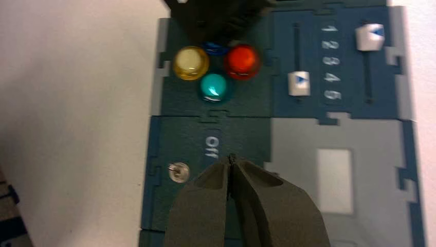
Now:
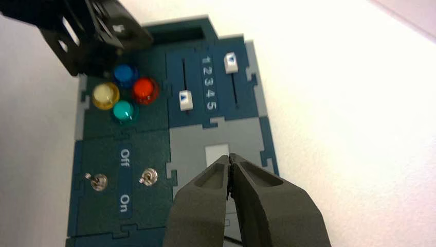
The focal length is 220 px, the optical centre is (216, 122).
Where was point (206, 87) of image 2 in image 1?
[326, 68]
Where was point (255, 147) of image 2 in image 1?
[390, 162]
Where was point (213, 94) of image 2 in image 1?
[337, 80]
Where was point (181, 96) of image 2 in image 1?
[298, 79]
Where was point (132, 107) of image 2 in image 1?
[224, 83]
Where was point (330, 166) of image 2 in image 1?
out of view
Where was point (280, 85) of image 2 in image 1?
hidden
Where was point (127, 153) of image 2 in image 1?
[215, 141]
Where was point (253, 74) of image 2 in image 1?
[397, 58]
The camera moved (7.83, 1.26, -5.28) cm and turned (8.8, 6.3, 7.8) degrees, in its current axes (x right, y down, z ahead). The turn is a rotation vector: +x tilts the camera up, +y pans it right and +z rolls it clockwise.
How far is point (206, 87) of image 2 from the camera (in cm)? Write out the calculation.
Match in image 1: (326, 68)
Lens distortion: small
With the camera's turn undone = (326, 68) rotated by (-8.8, -6.3, -7.8) degrees = (289, 93)
Shift in x = 289 − 206 = 83 px
Pixels from centre = 289 − 216 = 73 px
Depth = (focal length × move right − pixels from centre × move ahead) ÷ shift = (220 × 7.83 − 73 × (-5.28)) ÷ 83 = (1722.6 − (-385.44)) ÷ 83 = 2108.04 ÷ 83 = 25.4 cm
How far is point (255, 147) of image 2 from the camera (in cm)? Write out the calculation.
Match in image 1: (390, 162)
Lens distortion: small
With the camera's turn undone = (390, 162) rotated by (-8.8, -6.3, -7.8) degrees = (364, 172)
Shift in x = 364 − 255 = 109 px
Pixels from centre = 364 − 216 = 148 px
Depth = (focal length × move right − pixels from centre × move ahead) ÷ shift = (220 × 7.83 − 148 × (-5.28)) ÷ 109 = (1722.6 − (-781.44)) ÷ 109 = 2504.04 ÷ 109 = 23.0 cm
